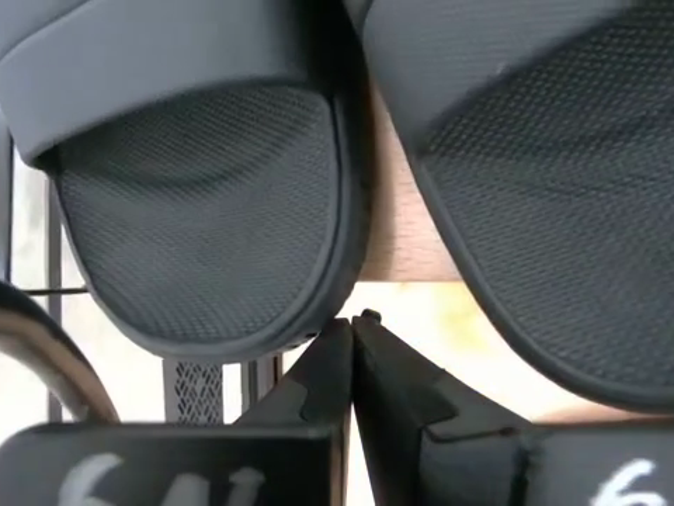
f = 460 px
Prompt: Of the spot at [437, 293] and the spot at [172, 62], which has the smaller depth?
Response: The spot at [172, 62]

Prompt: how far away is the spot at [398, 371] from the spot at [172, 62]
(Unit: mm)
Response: 72mm

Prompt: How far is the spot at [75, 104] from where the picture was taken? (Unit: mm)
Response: 97mm

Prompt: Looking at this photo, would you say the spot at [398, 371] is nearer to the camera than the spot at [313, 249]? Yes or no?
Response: Yes

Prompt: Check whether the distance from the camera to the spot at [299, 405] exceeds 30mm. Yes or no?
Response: Yes

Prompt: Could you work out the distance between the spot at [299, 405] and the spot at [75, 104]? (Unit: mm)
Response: 83mm

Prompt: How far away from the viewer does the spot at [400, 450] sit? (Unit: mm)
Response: 66mm

